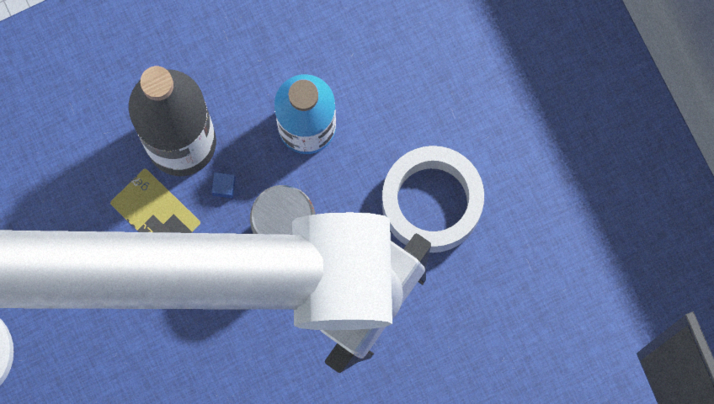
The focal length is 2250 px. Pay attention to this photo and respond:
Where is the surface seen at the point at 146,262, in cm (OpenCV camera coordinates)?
(-16.4, 4.7, 175.7)

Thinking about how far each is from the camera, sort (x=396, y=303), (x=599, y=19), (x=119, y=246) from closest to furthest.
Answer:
(x=119, y=246)
(x=396, y=303)
(x=599, y=19)

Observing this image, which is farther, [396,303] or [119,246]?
[396,303]

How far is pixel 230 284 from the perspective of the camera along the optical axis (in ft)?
5.833

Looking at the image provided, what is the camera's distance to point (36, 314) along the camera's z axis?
239.1 centimetres

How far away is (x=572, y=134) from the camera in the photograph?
7.948ft

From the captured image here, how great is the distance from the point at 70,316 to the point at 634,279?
0.602 metres

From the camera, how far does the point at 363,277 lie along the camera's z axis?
179.9 centimetres

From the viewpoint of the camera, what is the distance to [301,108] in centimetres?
226.5

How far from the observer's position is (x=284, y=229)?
7.395 feet

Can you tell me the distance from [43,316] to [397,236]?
1.269 ft

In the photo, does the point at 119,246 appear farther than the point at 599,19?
No

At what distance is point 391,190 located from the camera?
2.364m

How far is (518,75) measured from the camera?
243.3 cm

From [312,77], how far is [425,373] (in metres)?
0.339

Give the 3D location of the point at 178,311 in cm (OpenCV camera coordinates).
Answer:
(-19.1, 11.7, 239.2)

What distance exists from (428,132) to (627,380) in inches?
13.38

